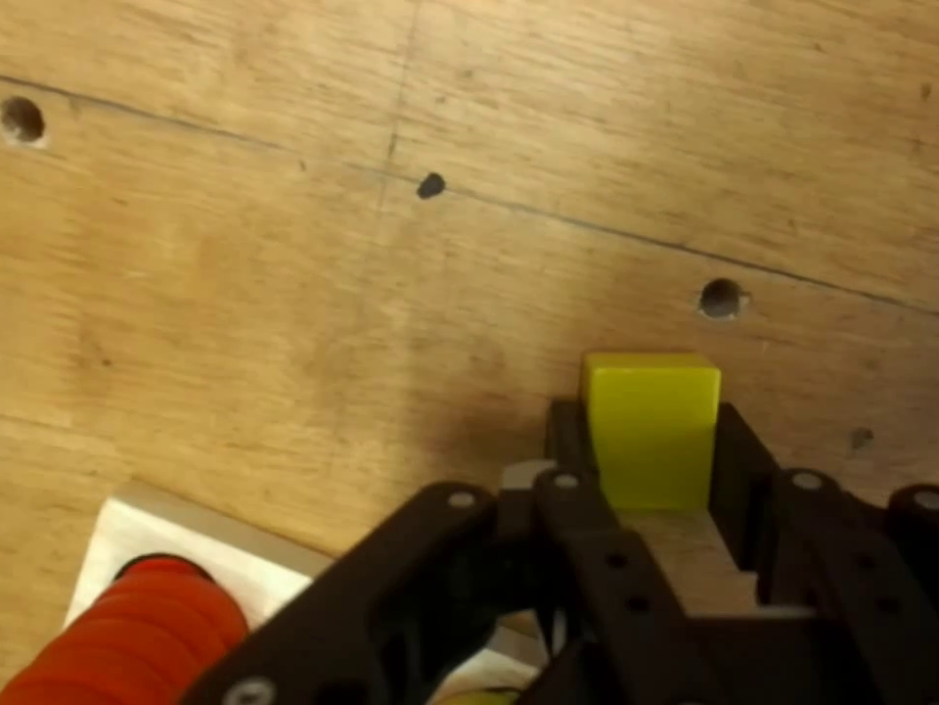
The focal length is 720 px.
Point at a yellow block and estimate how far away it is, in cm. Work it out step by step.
Pixel: (650, 393)
Edge pixels: (649, 508), (651, 353)
Size in pixels = √((651 - 649)² + (508 - 353)²) = 155 px
Real size ≈ 3.4 cm
Depth = focal length · real size / size in pixels = 720 · 3.4 / 155 = 15.8 cm
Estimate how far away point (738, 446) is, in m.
0.146
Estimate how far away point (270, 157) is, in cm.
15.6
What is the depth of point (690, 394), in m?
0.153
